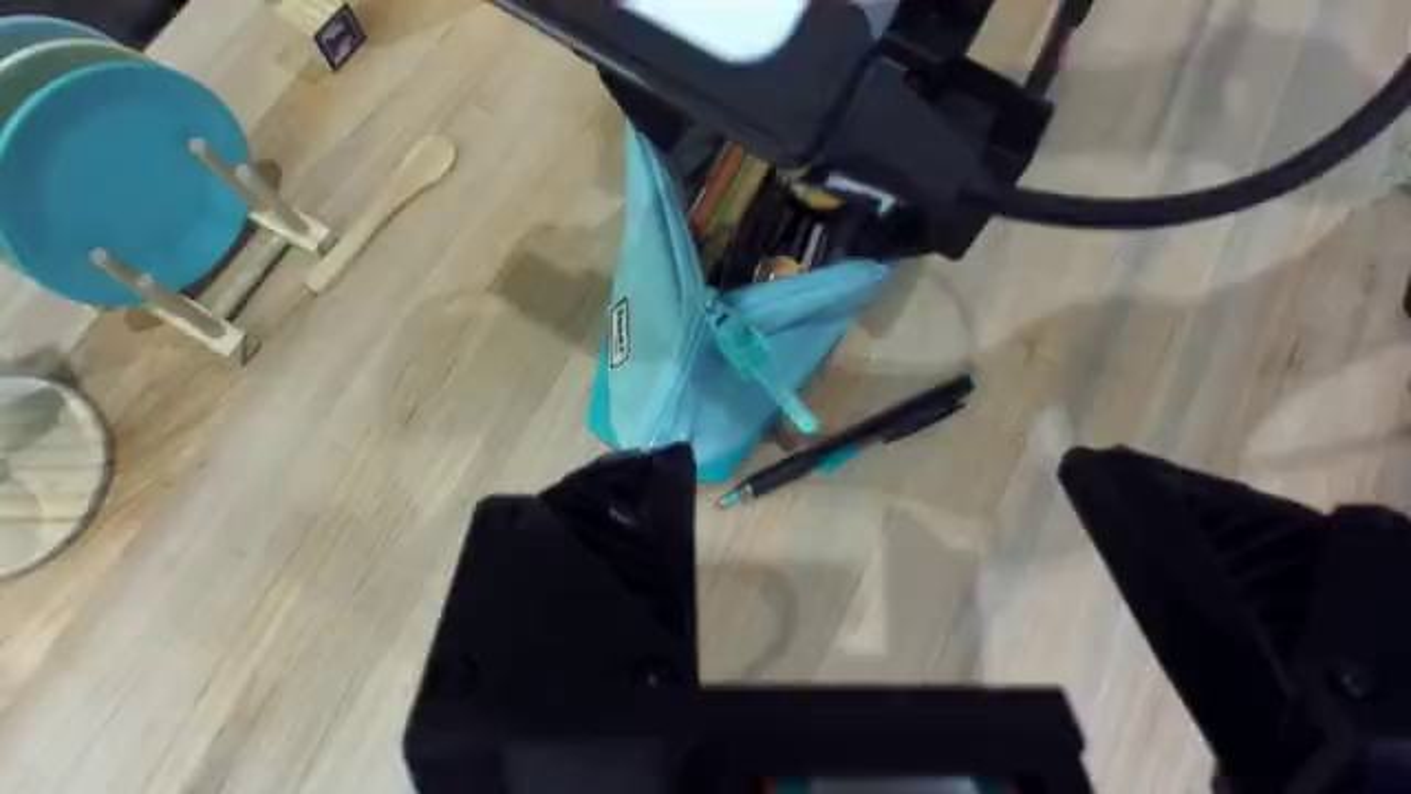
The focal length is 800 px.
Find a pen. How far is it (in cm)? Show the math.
Location: (849, 444)
Edge pixels: (721, 506), (973, 385)
Apparent span = √((973 − 721)² + (506 − 385)²) = 280 px
Actual span ≈ 14.3 cm
Distance = focal length × actual span / apparent span = 800 × 14.3 / 280 = 40.9 cm
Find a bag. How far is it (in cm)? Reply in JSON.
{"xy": [664, 356], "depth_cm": 33.7}
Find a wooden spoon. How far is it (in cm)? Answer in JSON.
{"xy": [386, 201], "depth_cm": 44.1}
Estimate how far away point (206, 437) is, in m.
0.405
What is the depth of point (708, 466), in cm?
37.6
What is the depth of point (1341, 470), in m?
0.412
